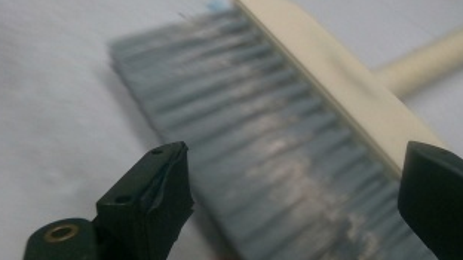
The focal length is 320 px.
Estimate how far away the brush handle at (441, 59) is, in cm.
20.0
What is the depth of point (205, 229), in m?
0.118
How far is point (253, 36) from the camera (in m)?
0.166
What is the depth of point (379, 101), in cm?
15.1
